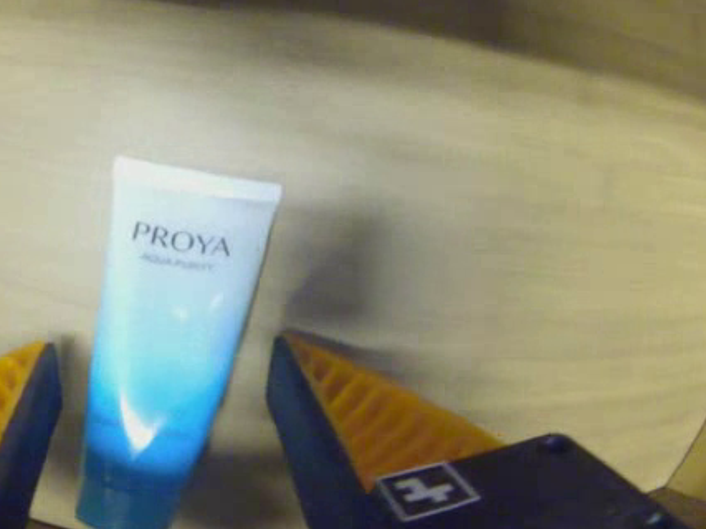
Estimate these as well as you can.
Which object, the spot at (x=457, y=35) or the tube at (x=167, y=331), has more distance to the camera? That's the spot at (x=457, y=35).
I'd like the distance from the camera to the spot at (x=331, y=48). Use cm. It's 16.3 cm away.
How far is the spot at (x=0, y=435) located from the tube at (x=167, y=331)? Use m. Just about 0.060 m.
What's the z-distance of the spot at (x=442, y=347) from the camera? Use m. Approximately 0.185 m.
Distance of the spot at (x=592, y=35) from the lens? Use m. 0.193 m or so.
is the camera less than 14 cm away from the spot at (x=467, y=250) No.
